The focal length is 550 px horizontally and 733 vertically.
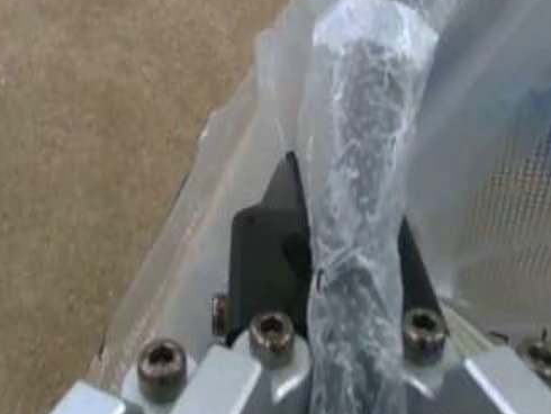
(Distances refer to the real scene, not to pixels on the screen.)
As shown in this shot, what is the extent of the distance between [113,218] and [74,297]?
5.8 centimetres

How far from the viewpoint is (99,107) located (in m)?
0.471

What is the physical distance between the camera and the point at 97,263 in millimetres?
414

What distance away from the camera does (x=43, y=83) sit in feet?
1.517

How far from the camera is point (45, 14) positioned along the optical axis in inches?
19.44

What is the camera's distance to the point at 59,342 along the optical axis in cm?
38.3

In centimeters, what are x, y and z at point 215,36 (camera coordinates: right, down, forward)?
(-6.1, -13.0, 55.2)

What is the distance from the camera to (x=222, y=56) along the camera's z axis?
1.779ft

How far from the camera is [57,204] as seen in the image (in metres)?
0.422

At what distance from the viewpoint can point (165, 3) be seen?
1.793ft

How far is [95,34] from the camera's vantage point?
0.503 m

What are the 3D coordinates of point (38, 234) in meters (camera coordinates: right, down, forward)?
(-0.179, 0.015, 0.408)

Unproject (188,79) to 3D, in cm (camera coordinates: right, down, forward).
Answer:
(-8.3, -9.1, 51.6)
